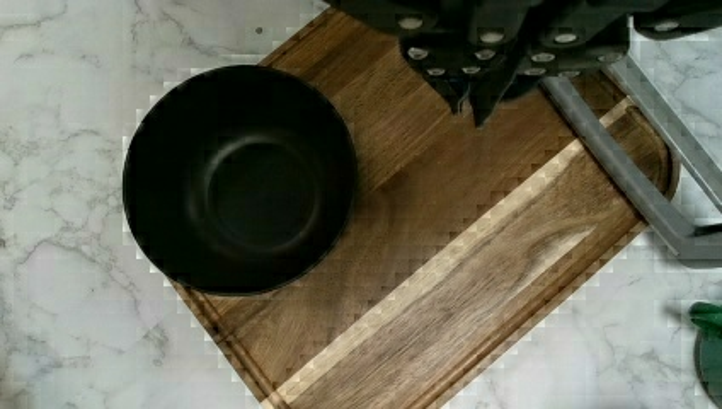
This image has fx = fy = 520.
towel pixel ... not found
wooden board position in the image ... <477, 282>
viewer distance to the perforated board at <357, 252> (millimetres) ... no perforated board visible
